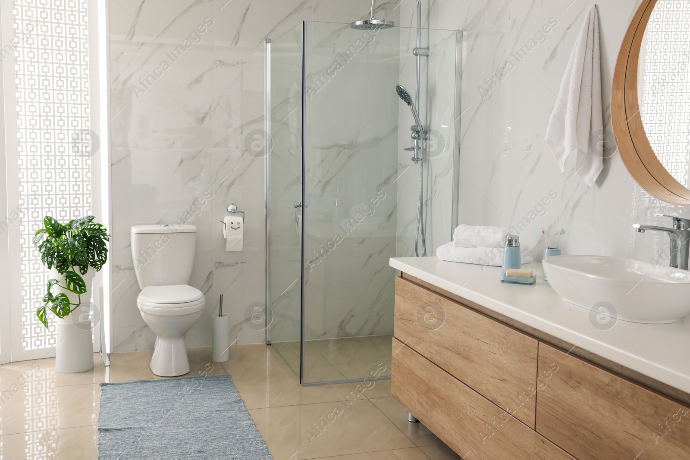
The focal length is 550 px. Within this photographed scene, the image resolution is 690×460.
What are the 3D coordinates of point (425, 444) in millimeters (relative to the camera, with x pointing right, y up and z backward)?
(342, -909, -2334)

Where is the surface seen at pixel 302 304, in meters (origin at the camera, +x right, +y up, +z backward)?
(-0.23, -0.40, -2.95)

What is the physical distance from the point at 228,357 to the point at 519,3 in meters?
2.52

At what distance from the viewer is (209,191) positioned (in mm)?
3482

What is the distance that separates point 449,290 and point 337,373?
1.23 meters

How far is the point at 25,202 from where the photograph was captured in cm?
323

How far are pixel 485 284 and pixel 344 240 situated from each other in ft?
3.69

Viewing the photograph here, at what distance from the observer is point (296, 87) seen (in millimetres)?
2963

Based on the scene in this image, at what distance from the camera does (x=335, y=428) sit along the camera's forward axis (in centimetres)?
247

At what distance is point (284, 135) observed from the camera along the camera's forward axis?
325cm

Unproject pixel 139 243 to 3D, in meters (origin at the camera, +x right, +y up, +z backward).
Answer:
(-1.21, -0.08, -3.25)

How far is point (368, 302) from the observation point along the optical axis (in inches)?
119

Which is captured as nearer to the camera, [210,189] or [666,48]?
[666,48]

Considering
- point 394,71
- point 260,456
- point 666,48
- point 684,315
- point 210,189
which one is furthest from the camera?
point 210,189

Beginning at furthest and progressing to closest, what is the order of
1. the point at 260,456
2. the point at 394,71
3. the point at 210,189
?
the point at 210,189 > the point at 394,71 > the point at 260,456

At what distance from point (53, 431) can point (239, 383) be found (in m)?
0.93

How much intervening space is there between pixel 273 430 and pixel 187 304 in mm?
889

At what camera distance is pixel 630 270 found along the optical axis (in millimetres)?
1755

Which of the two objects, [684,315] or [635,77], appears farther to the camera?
[635,77]

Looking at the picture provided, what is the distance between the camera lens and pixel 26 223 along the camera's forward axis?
323 cm

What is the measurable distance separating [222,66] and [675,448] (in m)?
3.09

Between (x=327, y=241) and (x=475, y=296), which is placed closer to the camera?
(x=475, y=296)

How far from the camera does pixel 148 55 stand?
3301 mm
